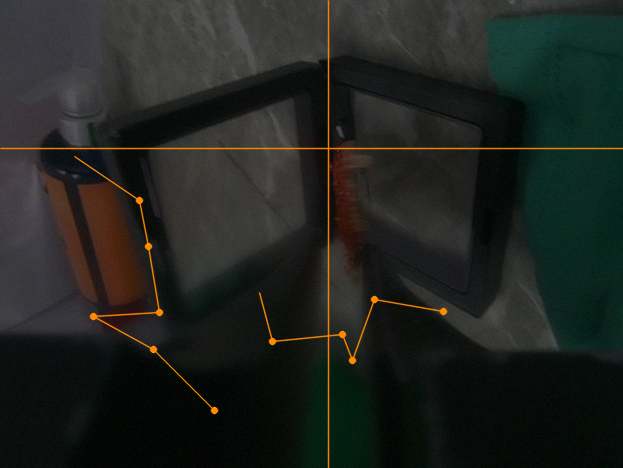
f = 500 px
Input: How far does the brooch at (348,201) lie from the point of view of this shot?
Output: 149 mm
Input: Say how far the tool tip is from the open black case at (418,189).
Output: 36 mm
